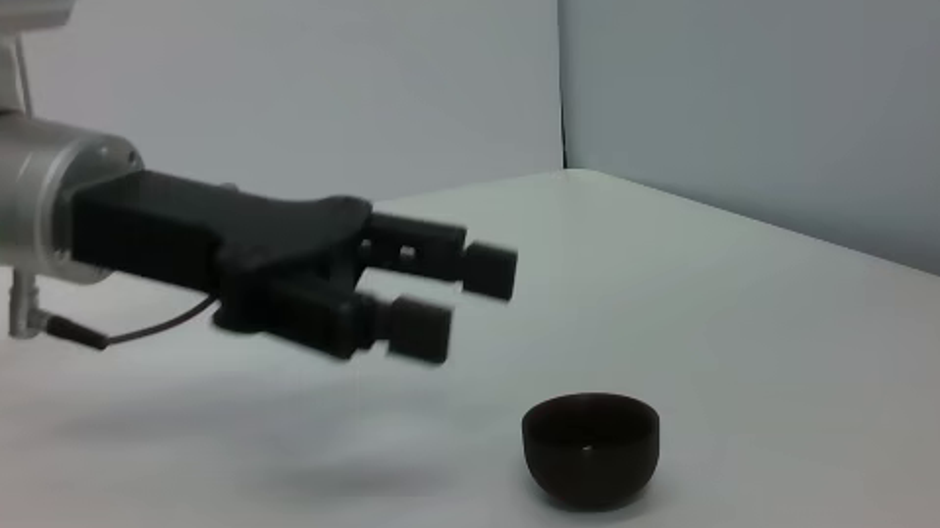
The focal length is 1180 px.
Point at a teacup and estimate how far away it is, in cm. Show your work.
Pixel: (591, 446)
Opposite edges: (524, 452), (658, 452)
Apparent size = 658 − 524 = 134 px
Real size ≈ 4.8 cm
Depth = focal length × real size / apparent size = 1180 × 4.8 / 134 = 42.3 cm
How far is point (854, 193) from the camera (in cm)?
73.6
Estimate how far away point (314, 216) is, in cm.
43.9
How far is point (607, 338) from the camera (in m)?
0.60
